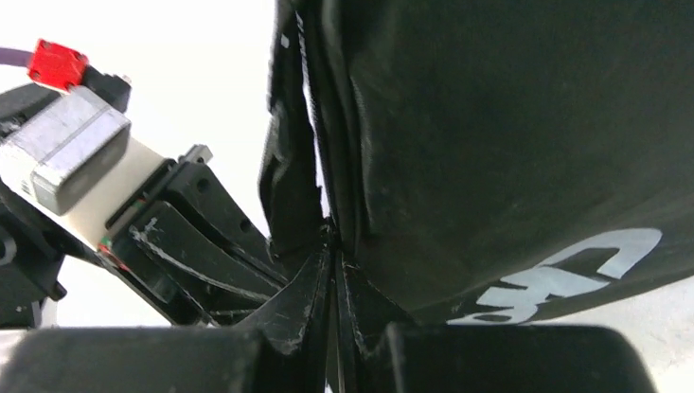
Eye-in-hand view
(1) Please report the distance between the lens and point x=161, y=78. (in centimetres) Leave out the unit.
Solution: 70.8
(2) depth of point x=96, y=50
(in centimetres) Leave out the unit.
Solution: 68.3
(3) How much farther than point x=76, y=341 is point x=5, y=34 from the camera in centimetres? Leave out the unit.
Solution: 61.4
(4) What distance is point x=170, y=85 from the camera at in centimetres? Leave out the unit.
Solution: 71.1
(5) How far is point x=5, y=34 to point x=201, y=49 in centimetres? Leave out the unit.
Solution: 29.8
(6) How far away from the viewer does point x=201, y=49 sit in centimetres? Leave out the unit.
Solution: 74.0
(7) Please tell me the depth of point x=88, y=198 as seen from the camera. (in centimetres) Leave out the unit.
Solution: 18.0
